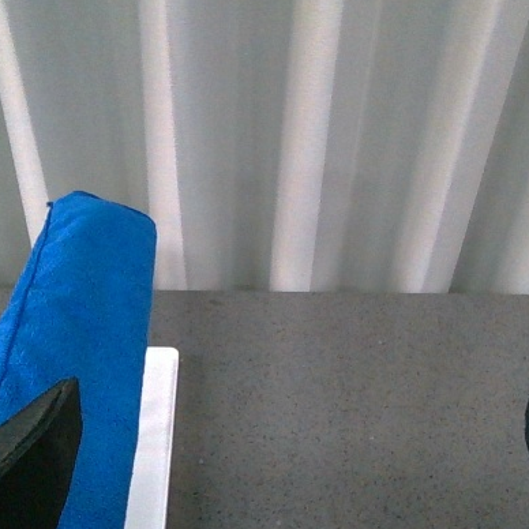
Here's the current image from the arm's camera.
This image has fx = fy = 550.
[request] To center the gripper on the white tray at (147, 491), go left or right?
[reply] Left.
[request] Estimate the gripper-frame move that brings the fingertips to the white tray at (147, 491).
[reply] 8.5cm left, 27.0cm down, 20.2cm forward.
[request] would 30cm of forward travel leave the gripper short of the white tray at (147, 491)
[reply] No.
